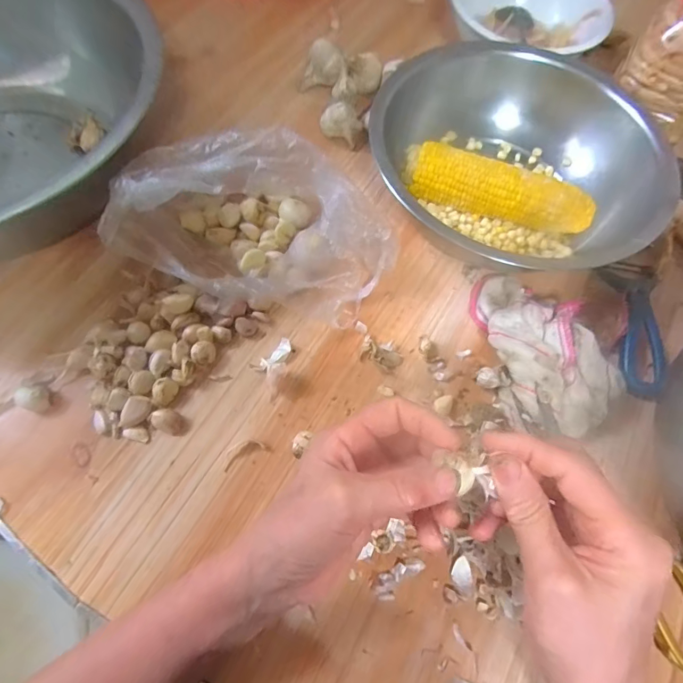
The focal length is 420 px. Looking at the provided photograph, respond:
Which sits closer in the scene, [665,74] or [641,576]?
[641,576]

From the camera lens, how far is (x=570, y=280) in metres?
0.434

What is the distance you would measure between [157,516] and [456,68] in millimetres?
464

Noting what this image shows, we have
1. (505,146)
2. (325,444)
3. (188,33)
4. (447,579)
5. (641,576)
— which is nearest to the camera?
(641,576)

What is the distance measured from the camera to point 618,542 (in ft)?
0.628

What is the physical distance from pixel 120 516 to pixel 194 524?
5.7 centimetres

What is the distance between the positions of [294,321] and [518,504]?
237mm

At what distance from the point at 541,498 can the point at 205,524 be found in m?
0.236

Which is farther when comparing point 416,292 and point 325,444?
point 416,292

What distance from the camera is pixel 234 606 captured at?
22.9cm

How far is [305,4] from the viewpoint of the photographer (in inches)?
22.67

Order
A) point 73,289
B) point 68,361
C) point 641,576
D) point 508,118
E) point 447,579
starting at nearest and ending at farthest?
point 641,576, point 447,579, point 68,361, point 73,289, point 508,118

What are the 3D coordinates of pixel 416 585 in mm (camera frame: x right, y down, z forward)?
(55, 179, 311)

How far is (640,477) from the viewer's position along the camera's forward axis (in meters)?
0.351

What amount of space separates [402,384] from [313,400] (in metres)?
0.079

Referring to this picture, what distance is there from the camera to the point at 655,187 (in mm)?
377

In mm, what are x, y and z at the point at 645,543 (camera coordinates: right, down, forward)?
(135, 90, 188)

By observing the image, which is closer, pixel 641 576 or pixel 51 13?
pixel 641 576

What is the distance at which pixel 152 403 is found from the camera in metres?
0.346

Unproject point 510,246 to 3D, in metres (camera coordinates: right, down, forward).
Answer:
(0.167, -0.094, 0.419)

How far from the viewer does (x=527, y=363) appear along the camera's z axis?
0.342 m

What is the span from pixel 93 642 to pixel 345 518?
0.584ft

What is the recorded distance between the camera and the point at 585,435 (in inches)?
14.02
